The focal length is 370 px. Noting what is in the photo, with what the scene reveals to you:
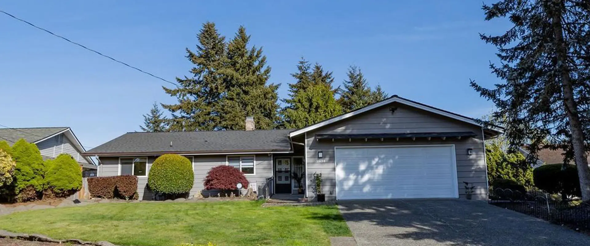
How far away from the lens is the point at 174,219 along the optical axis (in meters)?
9.57

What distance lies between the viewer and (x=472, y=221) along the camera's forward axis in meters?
8.75

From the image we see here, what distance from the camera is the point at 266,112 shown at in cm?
3312

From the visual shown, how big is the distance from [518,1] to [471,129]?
4.84 m

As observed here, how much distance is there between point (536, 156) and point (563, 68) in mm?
3617

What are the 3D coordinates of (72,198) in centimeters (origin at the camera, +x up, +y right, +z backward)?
(-308, -902, -1512)

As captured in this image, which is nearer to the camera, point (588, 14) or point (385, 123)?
point (588, 14)

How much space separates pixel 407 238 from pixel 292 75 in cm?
3145

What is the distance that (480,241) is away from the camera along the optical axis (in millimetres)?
6793

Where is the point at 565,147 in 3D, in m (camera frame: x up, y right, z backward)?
(-0.74, 8.13, -11.20)

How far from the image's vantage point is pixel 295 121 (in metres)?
26.9

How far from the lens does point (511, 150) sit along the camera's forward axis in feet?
39.2

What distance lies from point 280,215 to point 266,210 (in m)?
1.06

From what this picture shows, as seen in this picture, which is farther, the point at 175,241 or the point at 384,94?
the point at 384,94

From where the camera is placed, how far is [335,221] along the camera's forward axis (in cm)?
890

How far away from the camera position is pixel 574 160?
11.0 m

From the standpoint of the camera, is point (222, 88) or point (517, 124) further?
point (222, 88)

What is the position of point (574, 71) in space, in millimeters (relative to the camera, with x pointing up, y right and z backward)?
(1322, 7145, -9508)

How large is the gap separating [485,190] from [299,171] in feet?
25.9

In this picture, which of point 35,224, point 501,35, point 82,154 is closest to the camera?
point 35,224

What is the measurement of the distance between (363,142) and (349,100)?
23.9 meters

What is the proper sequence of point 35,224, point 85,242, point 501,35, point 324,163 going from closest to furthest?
point 85,242 < point 35,224 < point 501,35 < point 324,163

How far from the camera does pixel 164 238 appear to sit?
7.09 metres
